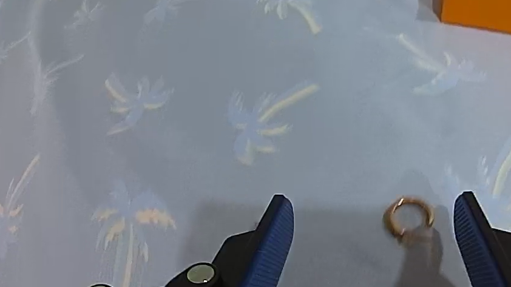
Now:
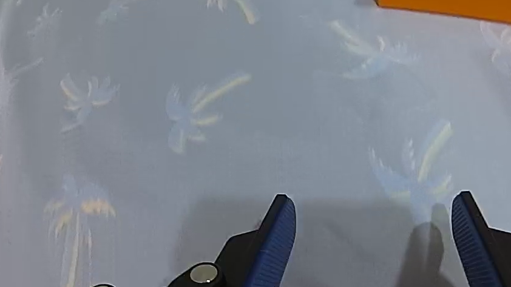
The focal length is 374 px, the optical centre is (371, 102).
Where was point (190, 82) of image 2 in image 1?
[254, 90]
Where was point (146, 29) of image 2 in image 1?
[200, 32]
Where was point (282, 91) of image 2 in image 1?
[353, 104]
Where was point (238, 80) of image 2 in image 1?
[305, 90]
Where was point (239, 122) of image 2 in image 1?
[310, 134]
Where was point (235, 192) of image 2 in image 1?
[311, 205]
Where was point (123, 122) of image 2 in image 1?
[180, 128]
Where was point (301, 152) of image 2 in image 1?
[377, 167]
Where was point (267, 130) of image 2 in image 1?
[340, 143]
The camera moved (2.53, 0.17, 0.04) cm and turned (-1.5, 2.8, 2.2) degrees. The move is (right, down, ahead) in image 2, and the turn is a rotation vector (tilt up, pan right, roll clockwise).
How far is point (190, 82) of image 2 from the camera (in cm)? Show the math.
In image 1: (254, 90)
Lens distortion: too large to triangulate
Depth by eye ≈ 17.5 cm
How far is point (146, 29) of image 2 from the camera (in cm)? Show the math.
In image 1: (200, 32)
Lens distortion: too large to triangulate
Depth by eye ≈ 20.2 cm
